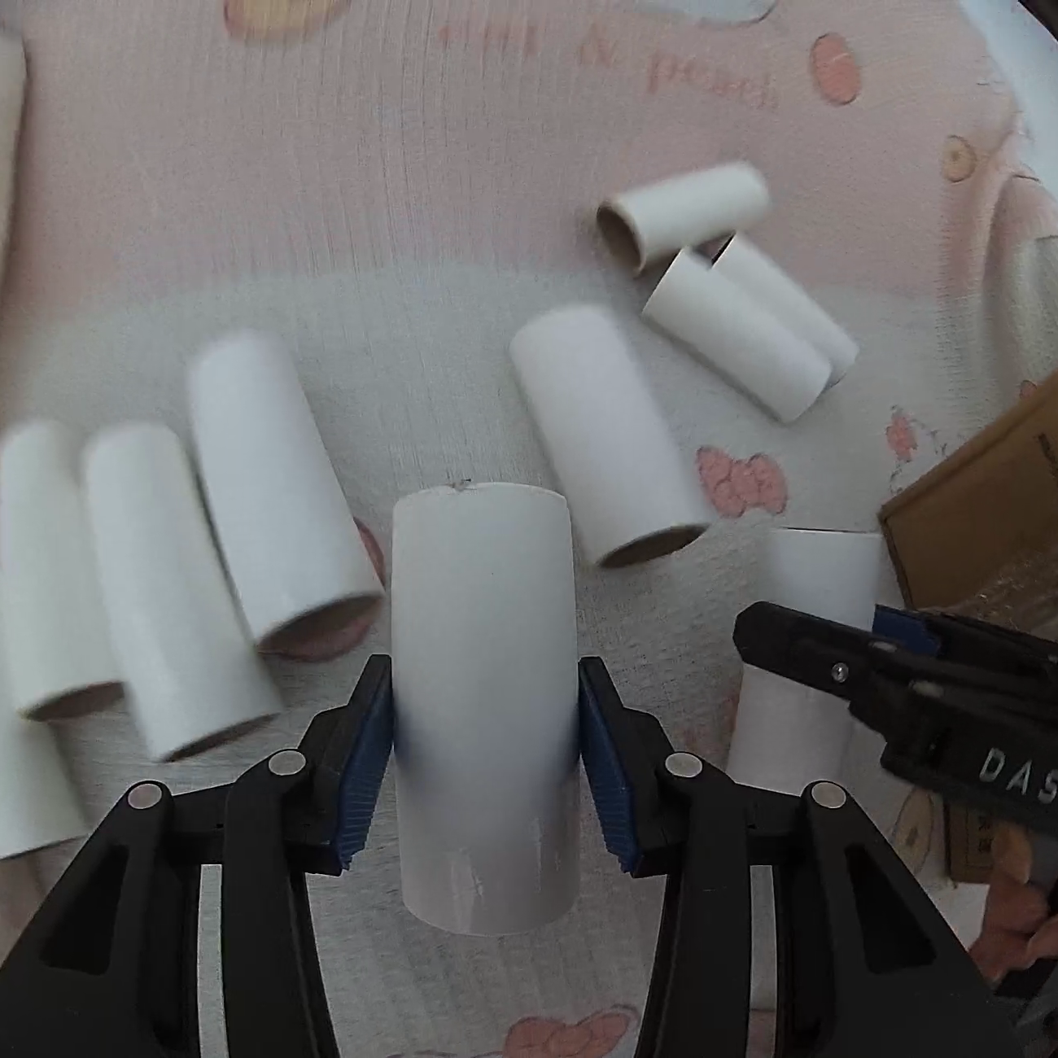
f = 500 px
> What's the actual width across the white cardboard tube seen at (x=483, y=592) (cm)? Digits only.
3.8
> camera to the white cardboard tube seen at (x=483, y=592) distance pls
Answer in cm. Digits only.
9.7
